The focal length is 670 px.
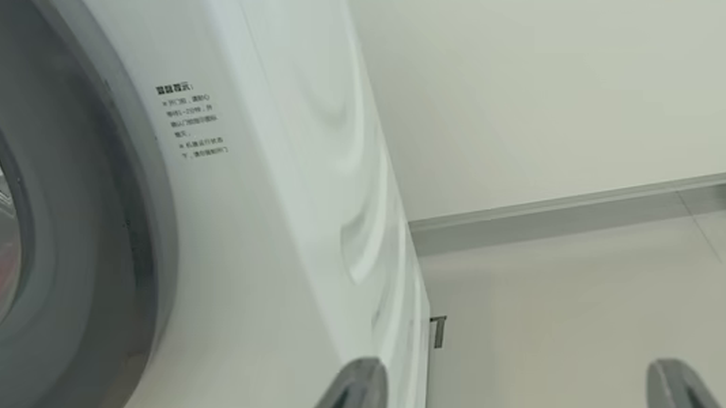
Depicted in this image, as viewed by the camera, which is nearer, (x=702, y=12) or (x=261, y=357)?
(x=261, y=357)

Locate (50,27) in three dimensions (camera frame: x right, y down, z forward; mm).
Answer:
(-158, -87, 408)

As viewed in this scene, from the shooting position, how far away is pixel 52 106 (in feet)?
1.405

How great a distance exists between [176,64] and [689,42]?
0.807 meters

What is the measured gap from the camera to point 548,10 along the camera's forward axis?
0.994 m

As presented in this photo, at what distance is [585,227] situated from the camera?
1154mm

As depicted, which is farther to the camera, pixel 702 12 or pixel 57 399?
pixel 702 12

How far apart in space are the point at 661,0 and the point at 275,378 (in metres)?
0.788

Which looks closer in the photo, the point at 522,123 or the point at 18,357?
the point at 18,357

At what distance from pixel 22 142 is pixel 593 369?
2.050 ft

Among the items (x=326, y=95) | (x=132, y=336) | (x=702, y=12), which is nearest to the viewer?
(x=132, y=336)

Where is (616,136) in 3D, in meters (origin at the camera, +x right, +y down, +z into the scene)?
(0.392, -0.110, 1.039)

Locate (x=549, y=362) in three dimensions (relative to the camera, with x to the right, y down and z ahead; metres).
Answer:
(0.238, 0.198, 0.822)

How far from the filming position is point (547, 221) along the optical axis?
3.974 feet

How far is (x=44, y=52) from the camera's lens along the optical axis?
1.354 feet

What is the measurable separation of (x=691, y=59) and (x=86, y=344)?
895 millimetres

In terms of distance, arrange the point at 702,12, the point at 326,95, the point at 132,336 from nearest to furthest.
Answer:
the point at 132,336
the point at 326,95
the point at 702,12

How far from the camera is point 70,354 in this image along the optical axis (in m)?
0.482

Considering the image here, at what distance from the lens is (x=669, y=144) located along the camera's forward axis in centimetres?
103.3

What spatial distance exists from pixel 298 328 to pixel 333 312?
0.094 ft

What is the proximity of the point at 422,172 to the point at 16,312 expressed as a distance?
27.16 inches

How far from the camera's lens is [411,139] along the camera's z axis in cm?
108.3

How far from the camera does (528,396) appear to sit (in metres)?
0.769
